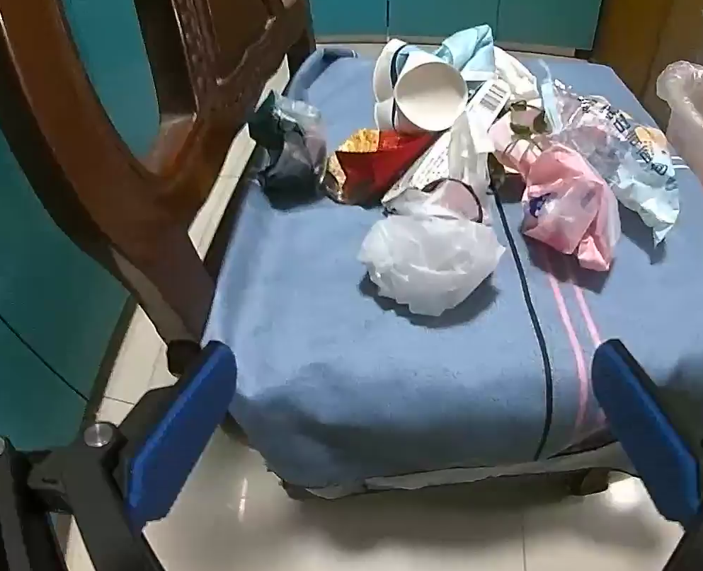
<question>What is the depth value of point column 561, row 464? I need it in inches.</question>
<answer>roughly 11.2 inches</answer>
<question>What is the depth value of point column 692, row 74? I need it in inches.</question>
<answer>roughly 13.7 inches</answer>
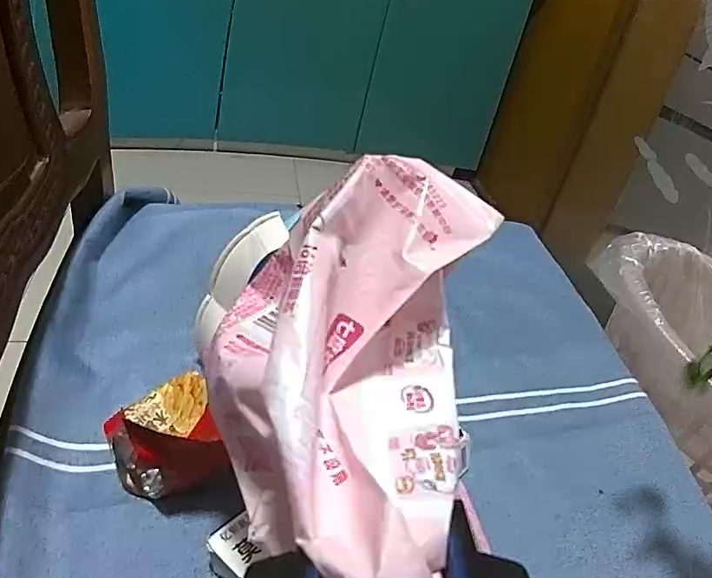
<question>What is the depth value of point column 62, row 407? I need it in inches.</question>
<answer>roughly 9.4 inches</answer>
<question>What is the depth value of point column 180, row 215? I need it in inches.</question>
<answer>roughly 16.4 inches</answer>
